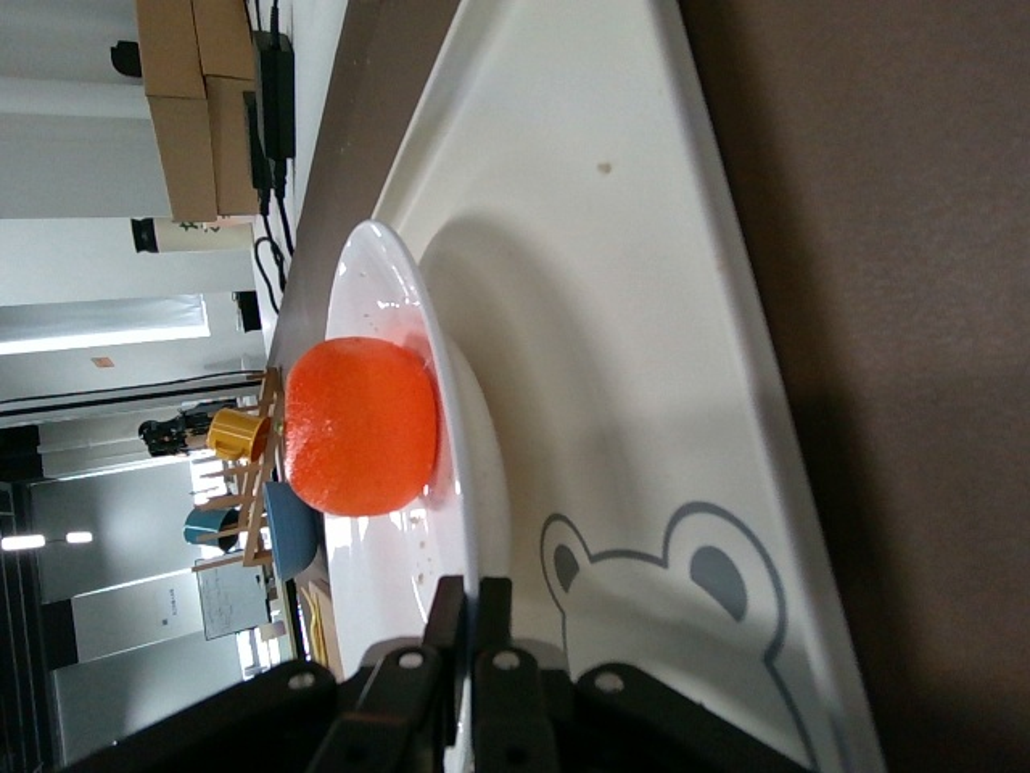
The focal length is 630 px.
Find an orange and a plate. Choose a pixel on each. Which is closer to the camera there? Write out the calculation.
Orange: at (362, 430), depth ~ 21.5 cm
Plate: at (388, 559), depth ~ 29.3 cm
Depths: 21.5 < 29.3
Closer: orange
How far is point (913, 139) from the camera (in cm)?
8.8
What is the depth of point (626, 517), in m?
0.16
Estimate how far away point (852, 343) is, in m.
0.10
